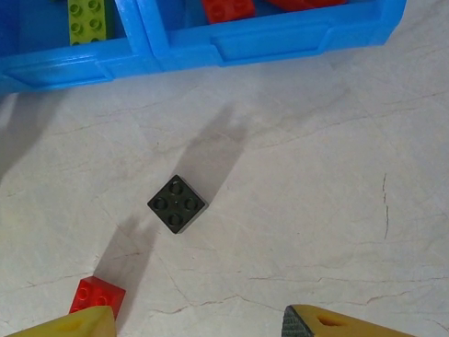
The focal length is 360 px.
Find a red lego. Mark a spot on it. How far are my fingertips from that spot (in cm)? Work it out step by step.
Where the fingertips would meet: pixel (199, 325), depth ≈ 9.3 cm
Red lego: pixel (97, 296), depth ≈ 26.8 cm
Forward = object depth - fingertip depth = 26.8 - 9.3 = 17.5 cm
Right of the fingertips ≈ -7.3 cm
Down from the fingertips ≈ 4.4 cm
Total distance = √(forward² + right² + down²) = √(17.5² + (-7.3)² + 4.4²) = 19.5 cm
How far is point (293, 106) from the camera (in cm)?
27.2
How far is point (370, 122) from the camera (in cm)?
26.0
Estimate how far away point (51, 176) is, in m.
0.307
